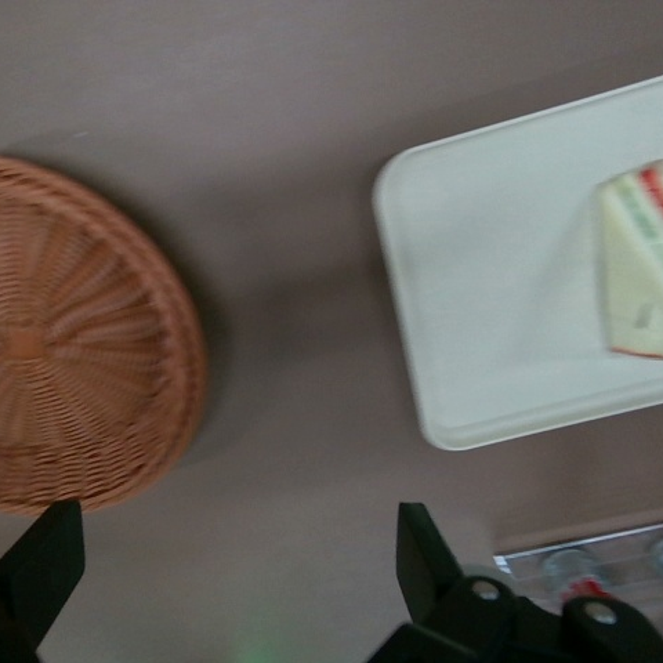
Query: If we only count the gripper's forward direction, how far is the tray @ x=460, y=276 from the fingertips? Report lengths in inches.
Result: 11 inches or so.
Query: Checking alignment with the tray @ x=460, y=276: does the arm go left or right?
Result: I'm going with right.
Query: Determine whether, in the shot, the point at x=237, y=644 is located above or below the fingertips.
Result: In the shot, the point at x=237, y=644 is below the fingertips.
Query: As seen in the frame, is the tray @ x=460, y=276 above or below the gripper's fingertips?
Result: The tray @ x=460, y=276 appears above the gripper's fingertips in the frame.
